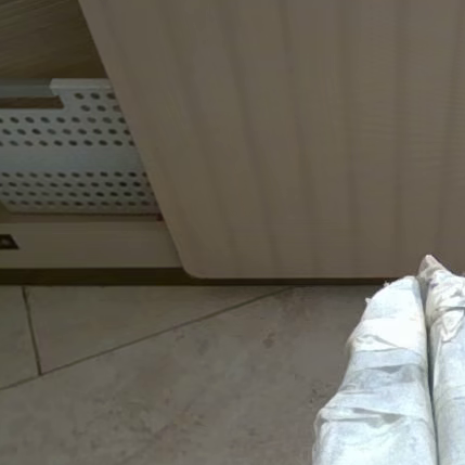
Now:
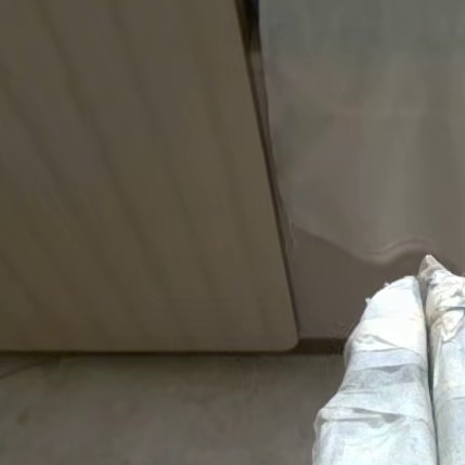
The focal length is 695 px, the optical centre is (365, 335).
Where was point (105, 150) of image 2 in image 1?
[460, 60]
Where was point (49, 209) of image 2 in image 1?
[375, 123]
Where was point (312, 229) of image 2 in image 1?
out of view
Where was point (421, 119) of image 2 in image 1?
out of view
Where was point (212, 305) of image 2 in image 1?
out of view
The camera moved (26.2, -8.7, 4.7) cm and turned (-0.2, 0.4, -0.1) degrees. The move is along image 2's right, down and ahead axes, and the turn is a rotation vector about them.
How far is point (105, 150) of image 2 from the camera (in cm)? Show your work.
In image 1: (460, 60)
Lens distortion: small
Without the rotation = (460, 60) rotated by (0.2, -0.4, 0.1) degrees = (456, 58)
Disparity in x = 456 − 105 = 351 px
Pixels from centre = 456 − 365 = 91 px
Depth = (focal length × move right − pixels from centre × move ahead) ÷ disparity = (695 × 26.2 − 91 × 4.7) ÷ 351 = (18209 − 427.7) ÷ 351 = 17781.3 ÷ 351 = 50.7 cm
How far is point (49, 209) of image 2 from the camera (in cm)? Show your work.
In image 1: (375, 123)
Lens distortion: small
Without the rotation = (375, 123) rotated by (0.2, -0.4, 0.1) degrees = (371, 120)
Disparity in x = 371 − 49 = 322 px
Pixels from centre = 371 − 365 = 6 px
Depth = (focal length × move right − pixels from centre × move ahead) ÷ disparity = (695 × 26.2 − 6 × 4.7) ÷ 322 = (18209 − 28.2) ÷ 322 = 18180.8 ÷ 322 = 56.5 cm
